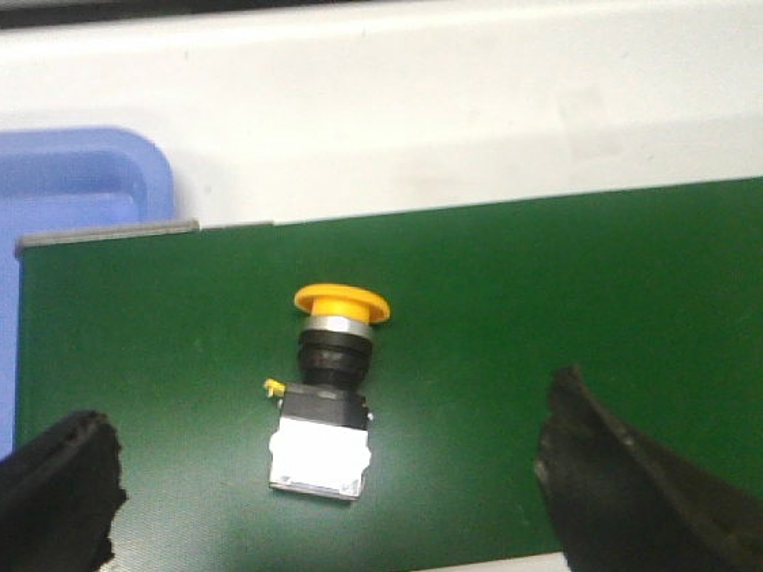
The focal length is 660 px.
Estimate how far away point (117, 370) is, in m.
0.272
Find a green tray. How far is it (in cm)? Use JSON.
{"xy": [160, 332], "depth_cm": 27.7}
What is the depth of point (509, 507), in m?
0.258
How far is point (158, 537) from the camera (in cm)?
25.0
